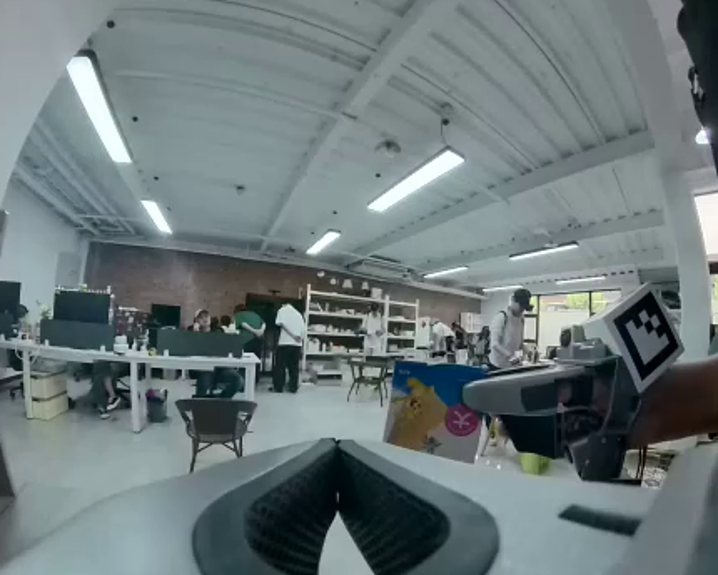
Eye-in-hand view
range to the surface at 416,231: 4.16 meters
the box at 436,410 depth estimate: 0.20 meters
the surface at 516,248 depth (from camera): 4.44 meters
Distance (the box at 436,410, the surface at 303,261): 5.06 meters
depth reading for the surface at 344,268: 5.22 meters
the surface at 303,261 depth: 5.08 meters
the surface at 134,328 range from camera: 1.89 meters
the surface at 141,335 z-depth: 1.94 meters
